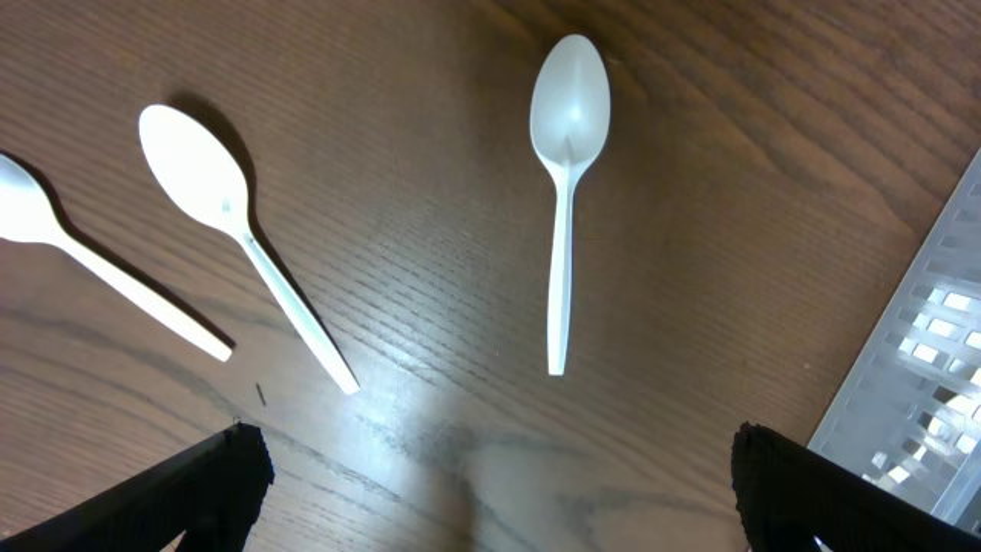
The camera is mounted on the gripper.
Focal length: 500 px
Gripper-frame vertical error to the white plastic utensil at 570,100 in inches? Answer in a sentence.
That's 1.7 inches up, gripper frame.
Please report the left/right offset of the white plastic utensil at 570,100 from the gripper. In inches, please. Reply in plain English.
1.4 inches right to line up with the white plastic utensil at 570,100.
Robot, how far forward along the tool axis is the white plastic utensil at 570,100 from your fingertips in inches? Answer in a sentence.
It's 6.9 inches.
